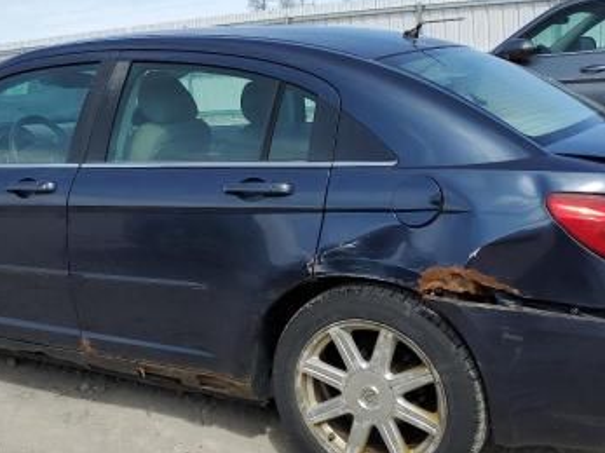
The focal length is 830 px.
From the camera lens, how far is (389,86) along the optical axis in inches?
111

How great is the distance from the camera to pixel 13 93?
3.63 metres

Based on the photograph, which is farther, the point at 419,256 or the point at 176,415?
the point at 176,415

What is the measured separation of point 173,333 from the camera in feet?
10.2

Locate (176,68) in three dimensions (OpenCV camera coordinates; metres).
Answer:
(-0.49, -0.62, 3.26)

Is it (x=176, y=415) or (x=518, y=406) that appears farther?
(x=176, y=415)

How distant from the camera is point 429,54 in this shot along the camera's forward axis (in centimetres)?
320

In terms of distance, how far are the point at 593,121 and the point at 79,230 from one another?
1981 mm

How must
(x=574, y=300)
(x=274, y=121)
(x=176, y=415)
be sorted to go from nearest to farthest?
(x=574, y=300) < (x=274, y=121) < (x=176, y=415)

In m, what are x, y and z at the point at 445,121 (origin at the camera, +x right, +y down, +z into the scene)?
(0.45, -0.33, 2.70)

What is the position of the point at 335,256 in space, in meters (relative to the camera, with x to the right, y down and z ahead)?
(0.11, 0.10, 2.73)

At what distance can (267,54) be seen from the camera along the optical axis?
10.0ft

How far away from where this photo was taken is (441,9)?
50.2ft

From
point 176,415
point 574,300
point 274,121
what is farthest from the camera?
point 176,415

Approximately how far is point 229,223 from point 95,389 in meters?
1.35

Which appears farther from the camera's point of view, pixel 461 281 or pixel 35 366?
pixel 35 366

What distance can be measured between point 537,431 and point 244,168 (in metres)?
1.30

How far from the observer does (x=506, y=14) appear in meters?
14.9

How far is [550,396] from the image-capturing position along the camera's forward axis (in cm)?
255

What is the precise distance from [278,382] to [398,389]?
17.9 inches

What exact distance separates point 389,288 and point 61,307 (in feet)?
4.69

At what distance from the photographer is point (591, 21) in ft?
22.8

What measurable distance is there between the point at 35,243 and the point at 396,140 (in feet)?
5.14
